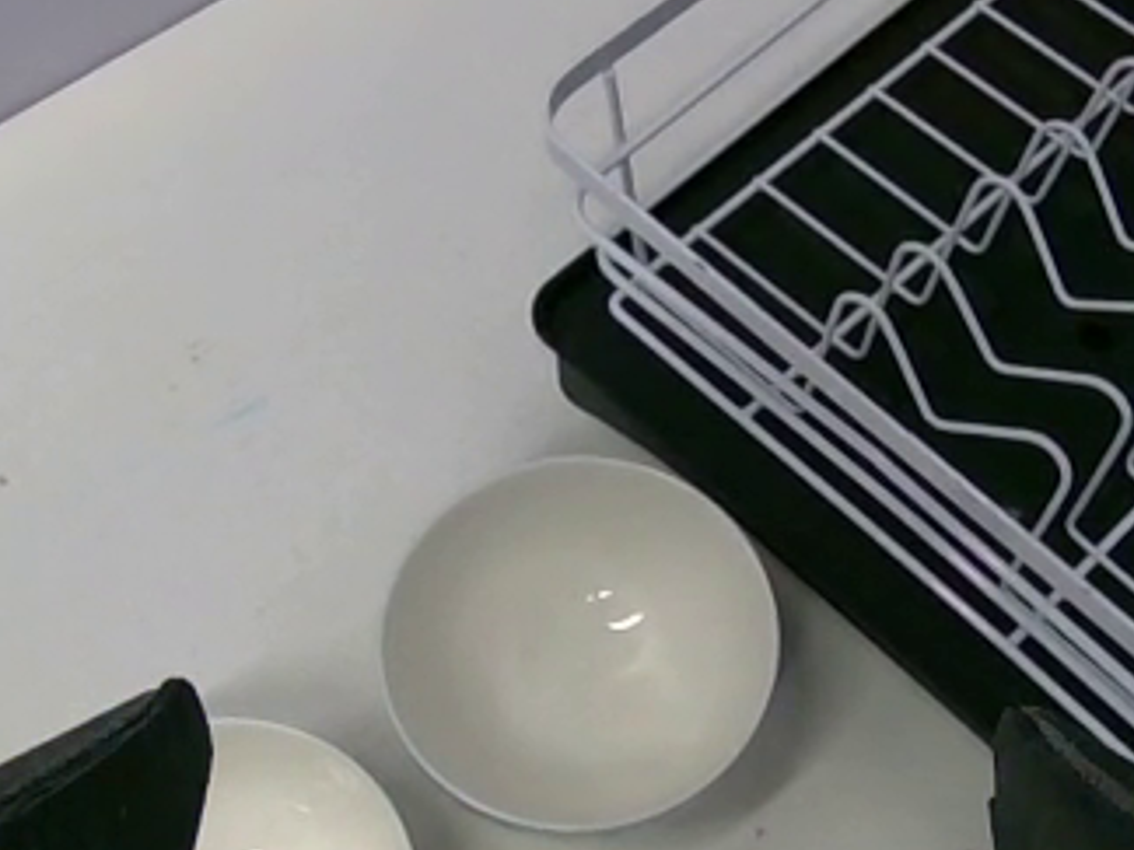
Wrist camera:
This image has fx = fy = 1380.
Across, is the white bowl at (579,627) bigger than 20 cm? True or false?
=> False
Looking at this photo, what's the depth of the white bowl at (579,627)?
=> 44.6 cm
